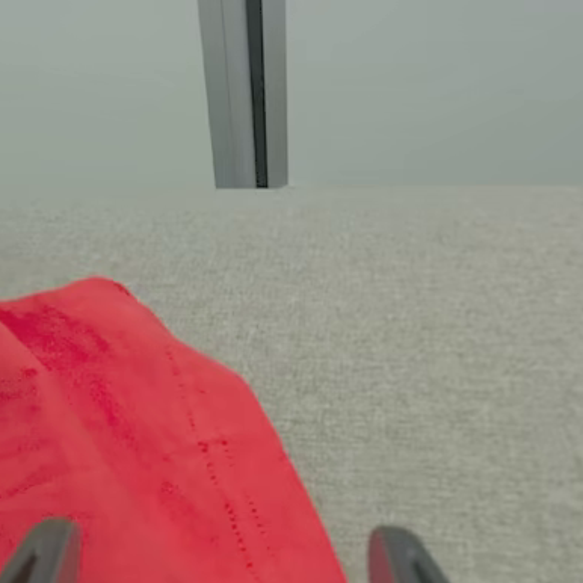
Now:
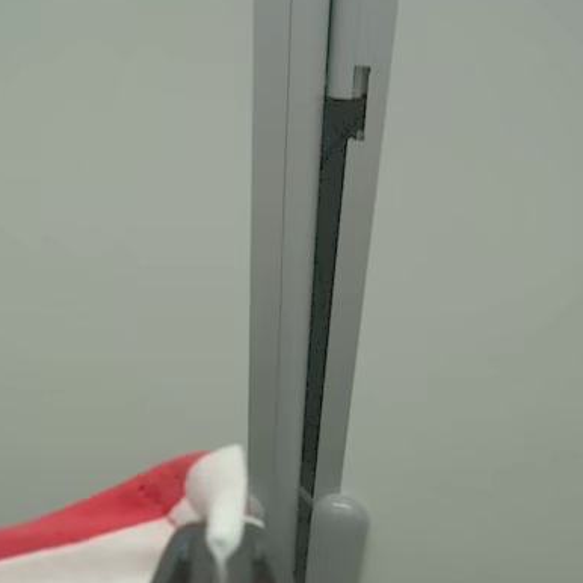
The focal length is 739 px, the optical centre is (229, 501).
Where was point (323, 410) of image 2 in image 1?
[277, 93]
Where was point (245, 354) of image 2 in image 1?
[209, 48]
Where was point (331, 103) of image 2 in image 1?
out of view
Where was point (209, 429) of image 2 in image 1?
[188, 124]
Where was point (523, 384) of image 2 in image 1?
[428, 42]
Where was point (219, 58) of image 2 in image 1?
out of view
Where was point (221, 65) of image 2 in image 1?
out of view
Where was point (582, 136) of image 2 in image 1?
out of view
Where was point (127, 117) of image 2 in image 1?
out of view
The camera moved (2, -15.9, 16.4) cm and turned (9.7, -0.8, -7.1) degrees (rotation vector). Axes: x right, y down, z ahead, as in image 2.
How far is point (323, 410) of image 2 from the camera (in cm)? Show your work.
Same point in image 1: (277, 93)
Lens distortion: small
With the camera's turn undone = (277, 93) rotated by (-9.7, 0.8, 7.1) degrees = (323, 252)
Disparity in y = 252 - 410 = -158 px
Pixels from centre = 252 - 501 = -249 px
Depth = (focal length × move down - pixels from centre × move ahead) / disparity = (739 × (-15.9) - (-249) × 16.4) / (-158) = (-11750.1 - (-4083.6)) / (-158) = -7666.5 / (-158) = 48.5 cm
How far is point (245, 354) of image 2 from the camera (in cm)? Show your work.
Same point in image 1: (209, 48)
Lens distortion: small
With the camera's turn undone = (209, 48) rotated by (-9.7, 0.8, 7.1) degrees = (265, 206)
Disparity in y = 206 - 354 = -148 px
Pixels from centre = 206 - 501 = -295 px
Depth = (focal length × move down - pixels from centre × move ahead) / disparity = (739 × (-15.9) - (-295) × 16.4) / (-148) = (-11750.1 - (-4838)) / (-148) = -6912.1 / (-148) = 46.7 cm
